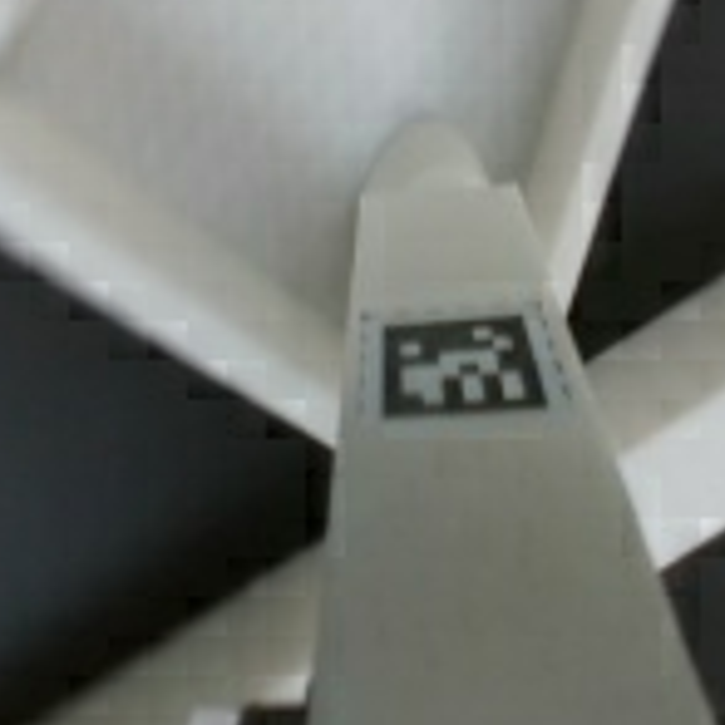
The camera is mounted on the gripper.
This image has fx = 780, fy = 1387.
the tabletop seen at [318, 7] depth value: 17 cm
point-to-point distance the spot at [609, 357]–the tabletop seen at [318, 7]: 9 cm
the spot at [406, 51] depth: 18 cm
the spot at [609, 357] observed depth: 20 cm
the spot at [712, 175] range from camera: 19 cm
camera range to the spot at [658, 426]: 18 cm
